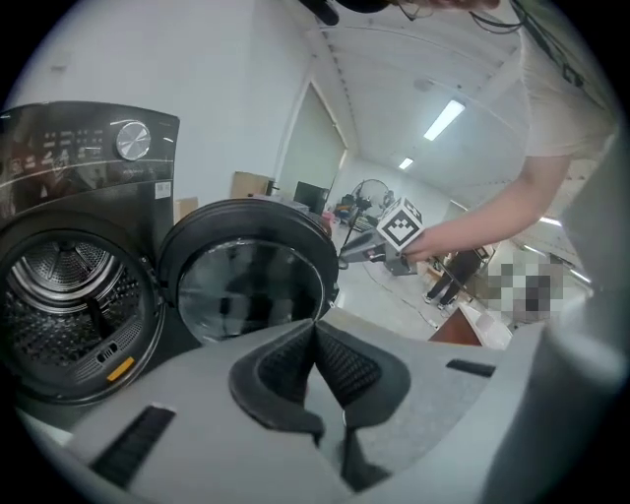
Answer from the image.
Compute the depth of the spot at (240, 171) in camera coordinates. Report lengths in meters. From the lens, the spot at (240, 171) is about 1.210 m away.
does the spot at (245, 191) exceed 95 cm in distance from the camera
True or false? true
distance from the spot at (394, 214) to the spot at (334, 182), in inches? Between the spot at (394, 214) and the spot at (334, 182), the distance is 200.2 in.
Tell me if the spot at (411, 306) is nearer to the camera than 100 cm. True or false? false
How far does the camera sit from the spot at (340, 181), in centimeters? The range from the camera to the spot at (340, 181) is 521.1 cm.
